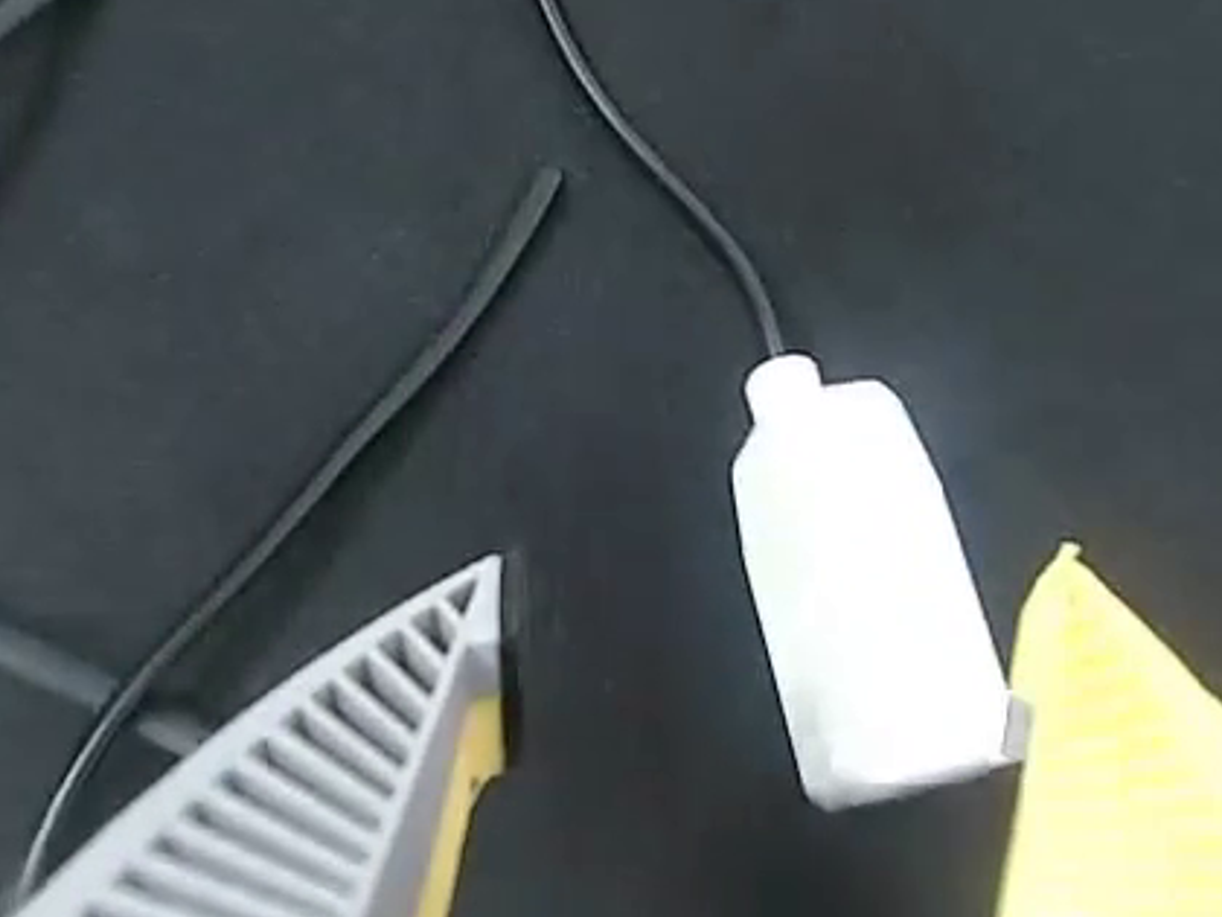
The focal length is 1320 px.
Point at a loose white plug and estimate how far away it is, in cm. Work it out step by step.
Position in the image: (859, 586)
Opposite edges: (803, 356), (918, 786)
Size in pixels = √((918 − 803)² + (786 − 356)²) = 445 px
Real size ≈ 5.7 cm
Depth = focal length × real size ÷ size in pixels = 1320 × 5.7 ÷ 445 = 16.9 cm
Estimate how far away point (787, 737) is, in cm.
17.8
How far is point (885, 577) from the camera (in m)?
0.164
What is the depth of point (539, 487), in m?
0.187
